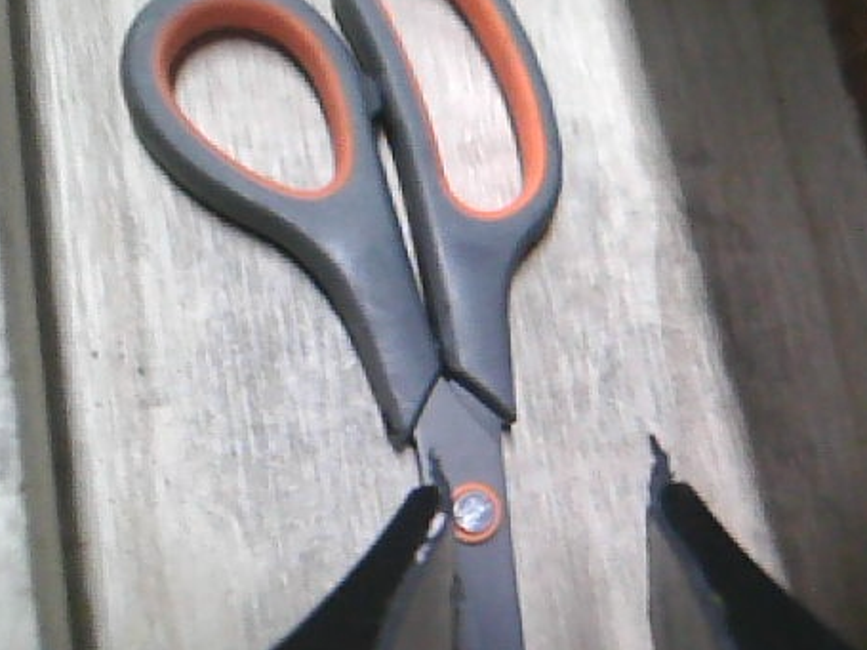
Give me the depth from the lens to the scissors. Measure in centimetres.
The camera is separated from the scissors by 17.3cm.
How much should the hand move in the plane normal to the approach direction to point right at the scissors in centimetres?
To point right at the scissors, I need to shift 2.4cm left and 0.2cm up.
